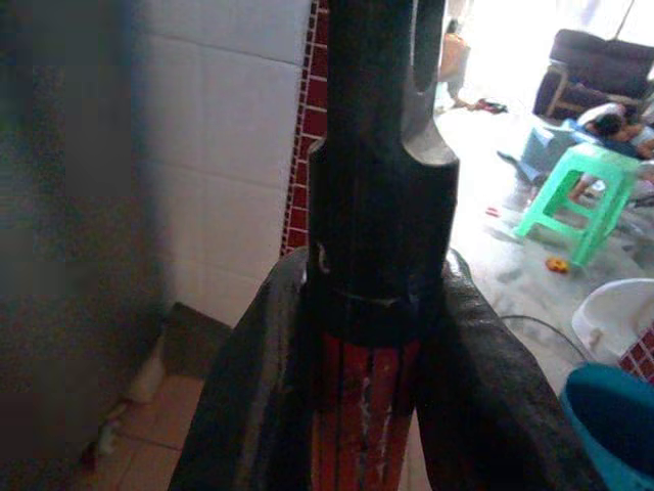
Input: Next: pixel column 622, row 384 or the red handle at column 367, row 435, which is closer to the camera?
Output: red handle at column 367, row 435
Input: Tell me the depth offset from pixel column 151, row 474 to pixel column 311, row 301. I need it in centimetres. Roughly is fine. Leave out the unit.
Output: -73
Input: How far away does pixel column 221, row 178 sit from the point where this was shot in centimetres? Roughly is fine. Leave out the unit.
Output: 82
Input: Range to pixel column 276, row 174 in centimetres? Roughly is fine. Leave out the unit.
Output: 78
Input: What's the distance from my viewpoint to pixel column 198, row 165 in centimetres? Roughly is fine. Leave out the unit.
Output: 81
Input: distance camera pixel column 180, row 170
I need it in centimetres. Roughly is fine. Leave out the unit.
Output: 83
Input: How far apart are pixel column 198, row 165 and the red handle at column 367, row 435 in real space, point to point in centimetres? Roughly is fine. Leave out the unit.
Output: 80
